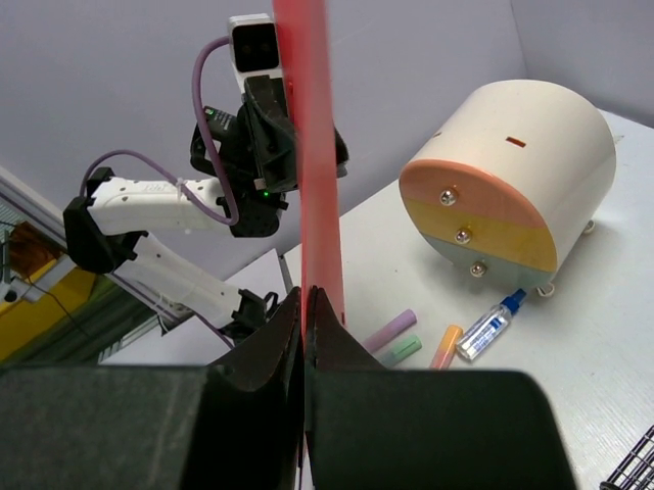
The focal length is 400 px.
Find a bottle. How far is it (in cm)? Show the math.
Position in the image: (486, 329)
Edges: (460, 354), (525, 293)
Apparent span = √((525 - 460)² + (354 - 293)²) = 89 px
Real span ≈ 13.0 cm
Depth = focal length × real span / apparent span = 400 × 13.0 / 89 = 58.4 cm
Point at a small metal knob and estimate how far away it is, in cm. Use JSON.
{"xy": [448, 196], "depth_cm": 49.4}
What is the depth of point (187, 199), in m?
0.49
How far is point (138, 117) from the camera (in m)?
0.73
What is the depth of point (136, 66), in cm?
68.8
